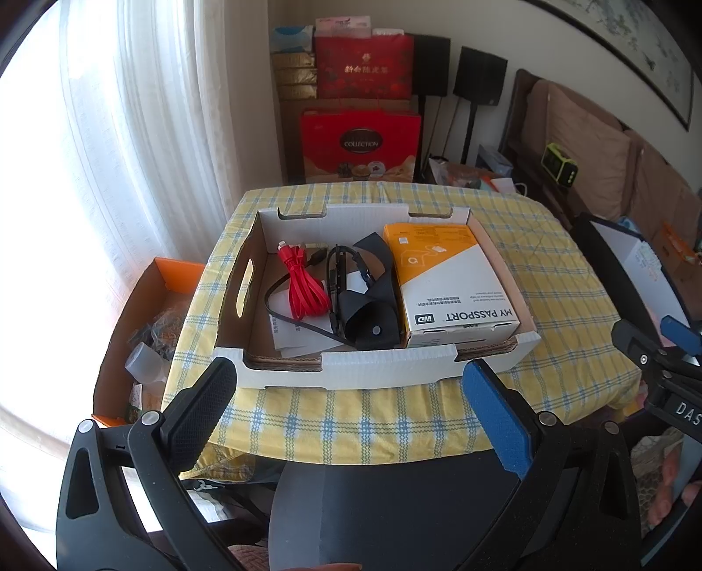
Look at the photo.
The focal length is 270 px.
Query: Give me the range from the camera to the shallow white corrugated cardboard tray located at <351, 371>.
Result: 0.18 m from the camera.
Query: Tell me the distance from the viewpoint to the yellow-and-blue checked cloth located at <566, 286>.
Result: 0.30 m or so.
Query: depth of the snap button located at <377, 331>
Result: 0.22 m, roughly.
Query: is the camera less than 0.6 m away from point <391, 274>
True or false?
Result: True.
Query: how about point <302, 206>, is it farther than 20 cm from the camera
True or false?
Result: True.
